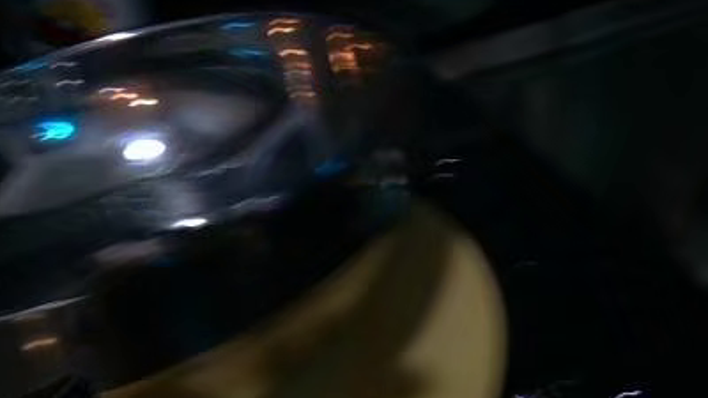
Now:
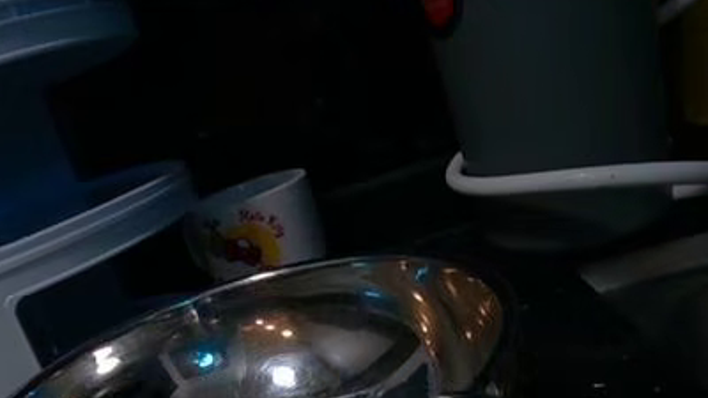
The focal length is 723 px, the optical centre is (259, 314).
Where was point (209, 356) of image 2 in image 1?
[60, 127]
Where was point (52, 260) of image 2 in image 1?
out of view
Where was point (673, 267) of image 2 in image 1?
[500, 59]
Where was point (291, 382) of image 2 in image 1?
[156, 155]
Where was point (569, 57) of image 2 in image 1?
out of view
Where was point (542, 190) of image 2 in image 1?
out of view
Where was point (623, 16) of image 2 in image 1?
out of view
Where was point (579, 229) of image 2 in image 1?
[420, 14]
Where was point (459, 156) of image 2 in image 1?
out of view
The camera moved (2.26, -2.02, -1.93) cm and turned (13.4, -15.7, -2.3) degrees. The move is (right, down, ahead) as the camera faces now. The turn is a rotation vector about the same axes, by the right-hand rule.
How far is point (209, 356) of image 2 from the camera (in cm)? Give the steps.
Match in image 1: (60, 127)
Lens distortion: small
Corrected for the turn = (60, 127) rotated by (-13.4, 15.7, 2.3) degrees = (270, 301)
Disparity in x = 270 − 209 = 61 px
Pixels from centre = 270 − 259 = 11 px
Depth = (focal length × move right − pixels from centre × move ahead) ÷ disparity = (723 × 2.26 − 11 × (-1.93)) ÷ 61 = (1633.98 − (-21.23)) ÷ 61 = 1655.21 ÷ 61 = 27.1 cm
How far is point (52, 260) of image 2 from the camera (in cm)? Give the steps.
Match in image 1: out of view, so can't triangulate
Depth by eye ≈ 35.3 cm
